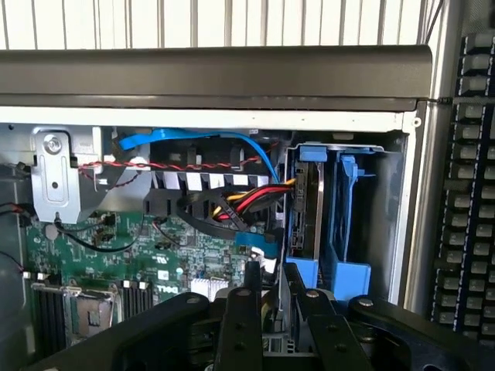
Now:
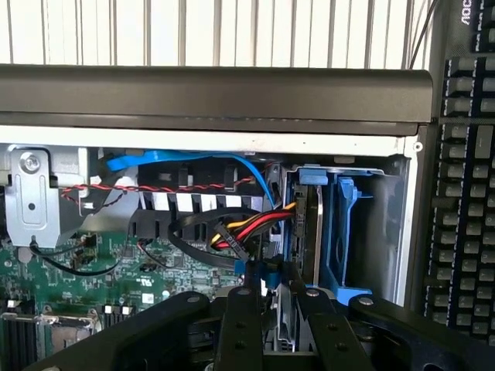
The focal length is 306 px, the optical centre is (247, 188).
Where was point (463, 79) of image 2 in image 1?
[480, 56]
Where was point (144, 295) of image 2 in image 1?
[159, 272]
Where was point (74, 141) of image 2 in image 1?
[89, 121]
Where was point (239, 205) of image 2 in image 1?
[246, 183]
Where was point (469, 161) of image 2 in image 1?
[484, 142]
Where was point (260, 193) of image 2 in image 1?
[266, 173]
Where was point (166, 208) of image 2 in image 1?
[177, 187]
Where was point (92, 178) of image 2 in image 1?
[106, 157]
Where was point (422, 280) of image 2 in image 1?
[432, 262]
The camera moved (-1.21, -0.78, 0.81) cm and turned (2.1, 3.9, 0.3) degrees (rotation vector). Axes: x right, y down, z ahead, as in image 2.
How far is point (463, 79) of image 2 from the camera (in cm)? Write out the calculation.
In image 1: (480, 56)
Lens distortion: small
With the camera's turn undone = (480, 56) rotated by (-2.1, -3.9, -0.3) degrees = (445, 74)
Shift in x = 445 − 463 = -18 px
Pixels from centre = 445 − 247 = 198 px
Depth = (focal length × move right − pixels from centre × move ahead) / shift = (306 × (-1.21) − 198 × 0.81) / (-18) = (-370.26 − 160.38) / (-18) = -530.64 / (-18) = 29.5 cm
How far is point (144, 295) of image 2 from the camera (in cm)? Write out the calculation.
In image 1: (159, 272)
Lens distortion: small
With the camera's turn undone = (159, 272) rotated by (-2.1, -3.9, -0.3) degrees = (135, 287)
Shift in x = 135 − 144 = -9 px, too small to triangulate
Depth by eye ≈ 35.4 cm
